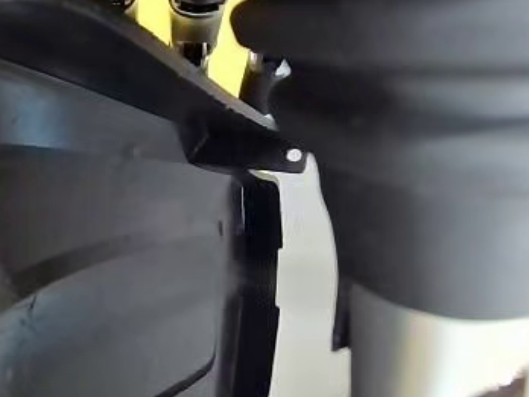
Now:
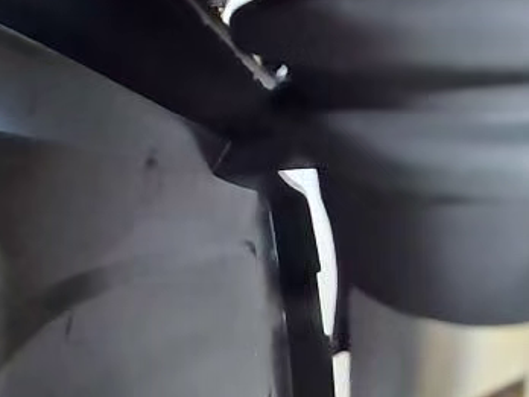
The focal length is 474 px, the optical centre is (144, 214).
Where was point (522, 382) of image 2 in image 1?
on the gripper
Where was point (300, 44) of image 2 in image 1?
on the gripper
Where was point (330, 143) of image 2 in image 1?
on the gripper
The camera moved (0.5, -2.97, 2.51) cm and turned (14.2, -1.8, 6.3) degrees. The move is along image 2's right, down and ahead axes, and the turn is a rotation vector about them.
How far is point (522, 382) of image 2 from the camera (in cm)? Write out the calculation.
Match in image 1: it moves with the camera, so can't triangulate
Estimated depth ≈ 7.1 cm
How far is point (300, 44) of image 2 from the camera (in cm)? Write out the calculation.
Match in image 1: it moves with the camera, so can't triangulate
Estimated depth ≈ 7.5 cm
